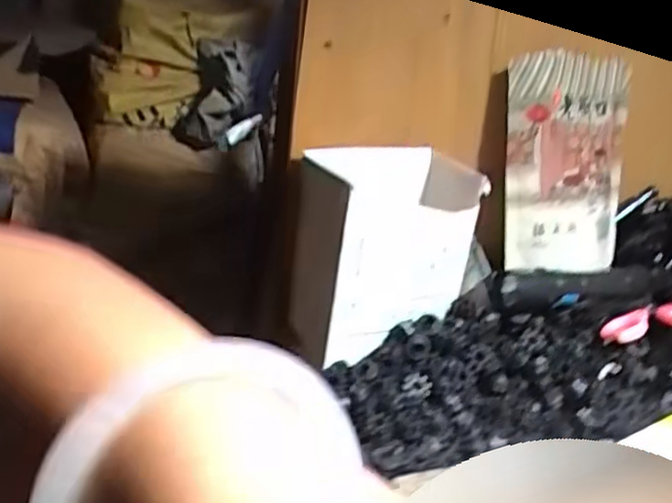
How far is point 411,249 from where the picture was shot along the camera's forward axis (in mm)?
543

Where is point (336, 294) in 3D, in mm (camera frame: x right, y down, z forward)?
(0, 32, 517)

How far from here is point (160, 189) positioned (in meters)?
0.968

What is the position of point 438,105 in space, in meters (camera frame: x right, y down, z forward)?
(0.097, -0.138, 0.669)

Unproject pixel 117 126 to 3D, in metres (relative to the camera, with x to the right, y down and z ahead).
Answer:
(-0.319, -0.183, 1.034)

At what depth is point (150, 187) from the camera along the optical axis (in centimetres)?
97.0

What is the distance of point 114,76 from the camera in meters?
0.992

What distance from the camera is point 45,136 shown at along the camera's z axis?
853mm

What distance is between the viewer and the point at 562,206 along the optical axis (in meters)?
0.608

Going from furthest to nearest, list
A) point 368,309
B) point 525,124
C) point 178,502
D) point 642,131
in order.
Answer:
point 642,131
point 525,124
point 368,309
point 178,502

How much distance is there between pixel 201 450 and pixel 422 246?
16.68 inches

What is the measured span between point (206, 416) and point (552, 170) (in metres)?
0.521

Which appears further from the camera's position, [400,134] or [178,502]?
[400,134]

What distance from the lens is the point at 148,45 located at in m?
1.007

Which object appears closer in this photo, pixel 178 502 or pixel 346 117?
pixel 178 502

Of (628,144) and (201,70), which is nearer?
(628,144)

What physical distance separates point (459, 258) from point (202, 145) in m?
0.564

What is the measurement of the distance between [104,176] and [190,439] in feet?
2.896

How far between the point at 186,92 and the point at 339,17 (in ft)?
1.917

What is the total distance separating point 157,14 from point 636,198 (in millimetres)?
640

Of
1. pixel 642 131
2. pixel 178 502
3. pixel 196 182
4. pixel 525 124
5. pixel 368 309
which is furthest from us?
pixel 196 182

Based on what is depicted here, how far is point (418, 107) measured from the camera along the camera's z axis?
26.24 inches

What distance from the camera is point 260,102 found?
0.605 m
